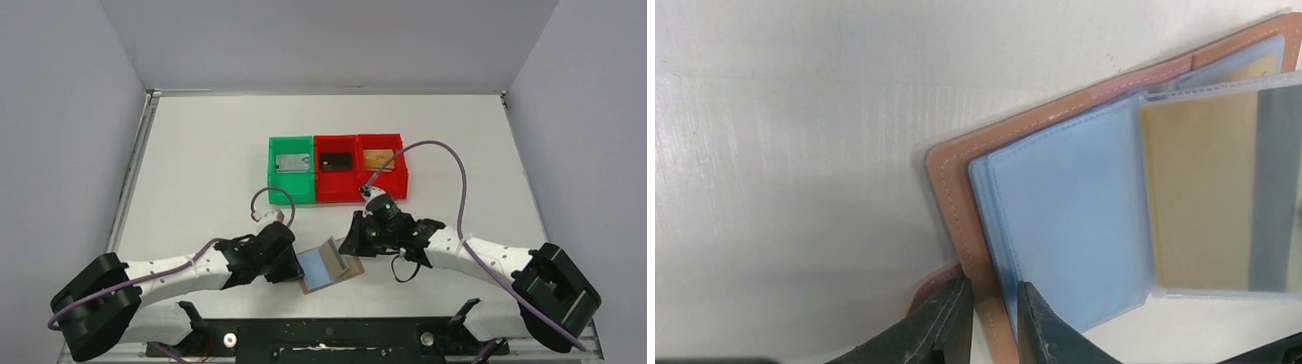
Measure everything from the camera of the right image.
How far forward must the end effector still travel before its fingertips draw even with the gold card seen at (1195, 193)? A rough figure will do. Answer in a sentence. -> The forward distance from the fingertips along the gripper's pointing direction to the gold card seen at (1195, 193) is 3 cm.
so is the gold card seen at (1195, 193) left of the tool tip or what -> No
